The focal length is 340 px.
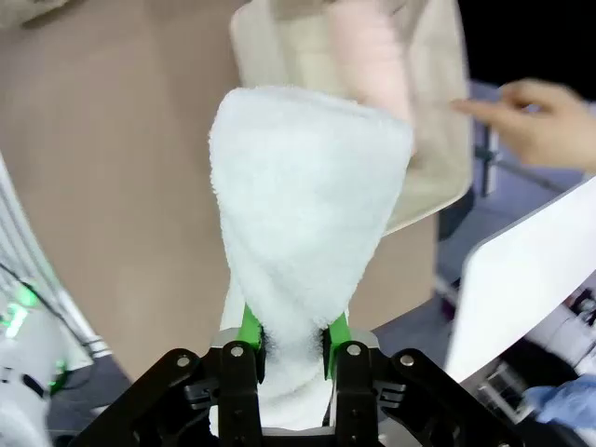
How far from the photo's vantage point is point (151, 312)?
1.457ft

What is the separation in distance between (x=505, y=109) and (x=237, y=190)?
0.939 feet

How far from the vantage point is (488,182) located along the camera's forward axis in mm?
1605

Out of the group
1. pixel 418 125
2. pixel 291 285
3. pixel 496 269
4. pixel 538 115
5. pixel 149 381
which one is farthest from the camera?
pixel 496 269

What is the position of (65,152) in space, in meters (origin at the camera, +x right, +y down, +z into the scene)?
(-0.271, -0.091, 0.323)

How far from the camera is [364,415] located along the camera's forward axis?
0.259 feet

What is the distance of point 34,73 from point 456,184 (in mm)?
533

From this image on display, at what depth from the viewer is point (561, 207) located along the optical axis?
0.760 meters

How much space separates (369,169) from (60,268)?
1.444 feet

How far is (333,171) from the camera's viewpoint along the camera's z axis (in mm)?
95

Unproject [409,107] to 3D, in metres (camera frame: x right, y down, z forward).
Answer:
(0.135, -0.150, 0.382)

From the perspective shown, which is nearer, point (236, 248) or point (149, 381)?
point (149, 381)

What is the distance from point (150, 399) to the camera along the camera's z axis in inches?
3.13

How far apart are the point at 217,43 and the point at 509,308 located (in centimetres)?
95.7

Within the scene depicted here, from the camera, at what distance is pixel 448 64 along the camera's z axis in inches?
13.27

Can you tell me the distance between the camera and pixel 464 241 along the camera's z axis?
1761 mm

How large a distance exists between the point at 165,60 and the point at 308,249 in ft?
1.087

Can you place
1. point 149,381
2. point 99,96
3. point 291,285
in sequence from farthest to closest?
point 99,96 → point 291,285 → point 149,381

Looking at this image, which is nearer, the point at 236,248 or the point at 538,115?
the point at 236,248

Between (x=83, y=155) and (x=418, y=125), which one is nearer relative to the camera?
(x=83, y=155)

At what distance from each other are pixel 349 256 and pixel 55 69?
386 mm

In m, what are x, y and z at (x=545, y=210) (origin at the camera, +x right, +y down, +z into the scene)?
(0.643, -0.050, 0.722)

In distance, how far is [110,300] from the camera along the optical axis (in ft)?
1.361
